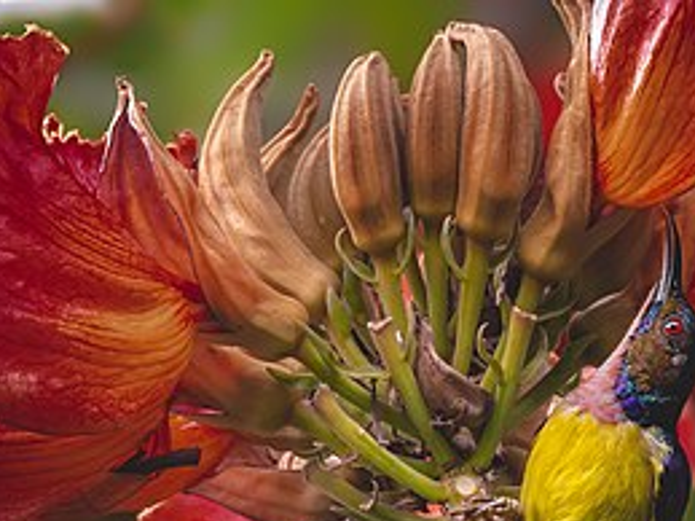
**Let me know the depth of the flower bud located at x=253, y=197. Roughly is fine. Don't use digits.**
twenty-five inches

**How far away from the viewer does the green stem located at x=508, y=369 sit? Roughly is fine. Don't use digits.**
twenty-five inches

